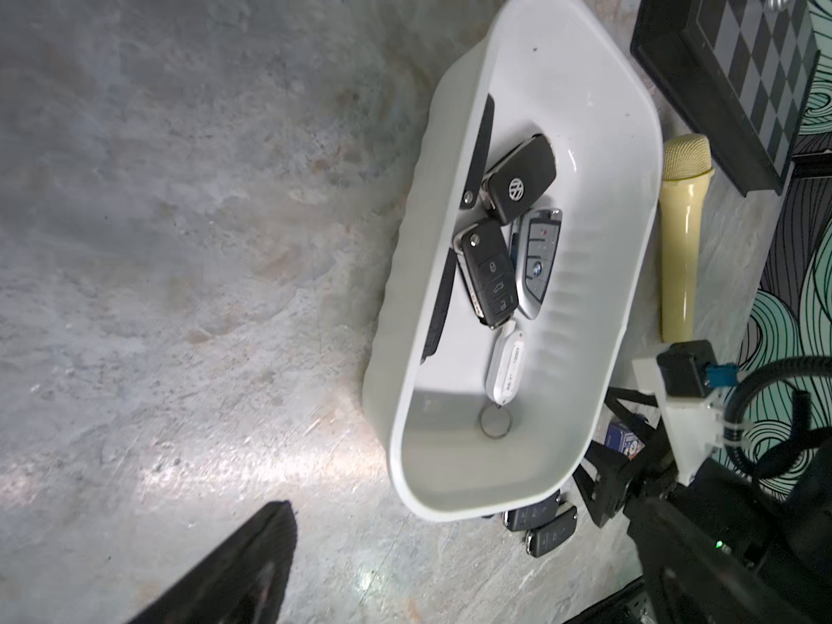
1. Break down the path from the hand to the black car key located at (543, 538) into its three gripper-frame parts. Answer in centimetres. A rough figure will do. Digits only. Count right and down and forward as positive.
(8, 24, 14)
